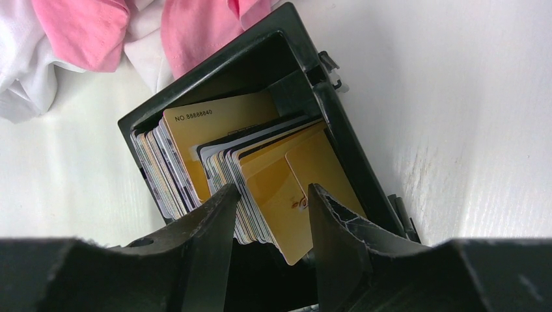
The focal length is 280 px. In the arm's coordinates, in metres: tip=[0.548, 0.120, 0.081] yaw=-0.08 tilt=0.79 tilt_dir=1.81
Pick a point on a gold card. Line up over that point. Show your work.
Gold card: pixel (202, 121)
Where the gripper would land: (271, 188)
Offset right in the picture ≈ -0.045 m
Offset up in the picture ≈ 0.035 m
Picture right, in the arm's axes = (cos(yaw), sin(yaw)) = (cos(-0.08), sin(-0.08)) = (0.997, -0.080)
Picture up, in the arm's axes = (-sin(yaw), cos(yaw)) = (0.080, 0.997)
Move = offset right * picture right + offset up * picture up = -0.045 * (0.997, -0.080) + 0.035 * (0.080, 0.997) = (-0.042, 0.038) m
New position = tip + move = (0.548, 0.120) + (-0.042, 0.038) = (0.506, 0.158) m
Distance to move = sqrt((-0.042)^2 + 0.038^2) = 0.057 m
Lined up already (within 0.02 m)? 0.057 >= 0.02, so no
